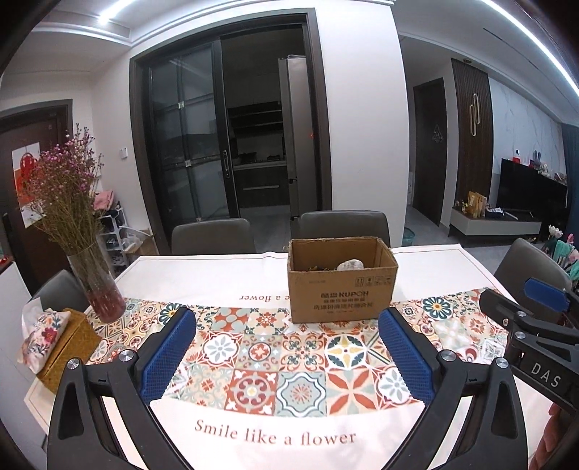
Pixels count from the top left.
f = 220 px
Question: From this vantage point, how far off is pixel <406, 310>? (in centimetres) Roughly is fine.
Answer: About 50 centimetres.

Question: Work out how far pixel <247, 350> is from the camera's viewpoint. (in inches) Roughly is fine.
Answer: 17 inches or so.

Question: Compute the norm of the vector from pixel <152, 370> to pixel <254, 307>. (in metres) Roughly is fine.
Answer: About 0.52 metres.

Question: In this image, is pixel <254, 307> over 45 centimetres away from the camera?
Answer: Yes

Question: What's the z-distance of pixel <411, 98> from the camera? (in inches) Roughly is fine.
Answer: The depth is 104 inches.

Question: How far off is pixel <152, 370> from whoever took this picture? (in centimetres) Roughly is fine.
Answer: It's about 6 centimetres away.

